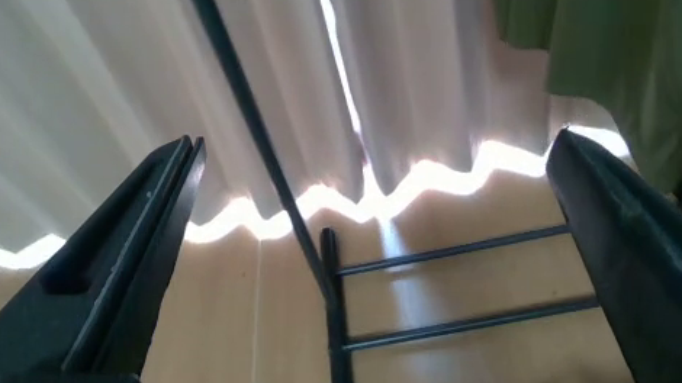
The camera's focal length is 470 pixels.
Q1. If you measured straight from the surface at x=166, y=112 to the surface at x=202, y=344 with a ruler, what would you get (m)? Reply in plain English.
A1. roughly 0.452 m

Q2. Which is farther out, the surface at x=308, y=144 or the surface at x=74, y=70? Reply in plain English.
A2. I'd go with the surface at x=308, y=144.

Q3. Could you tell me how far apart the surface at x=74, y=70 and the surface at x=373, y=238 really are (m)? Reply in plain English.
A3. roughly 0.626 m

